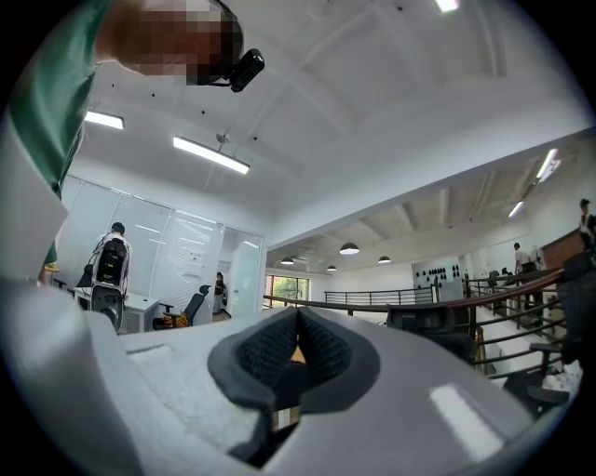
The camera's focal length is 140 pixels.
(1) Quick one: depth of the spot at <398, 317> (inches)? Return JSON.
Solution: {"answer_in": 20.5}
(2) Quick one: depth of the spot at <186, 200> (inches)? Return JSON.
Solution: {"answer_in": 94.2}
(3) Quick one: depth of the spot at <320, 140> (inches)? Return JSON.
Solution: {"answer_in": 96.6}
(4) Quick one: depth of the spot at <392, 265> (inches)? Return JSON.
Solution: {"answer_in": 208.3}
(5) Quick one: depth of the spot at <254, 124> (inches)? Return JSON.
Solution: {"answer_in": 79.8}
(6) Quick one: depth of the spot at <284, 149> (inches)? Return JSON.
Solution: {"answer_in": 103.6}
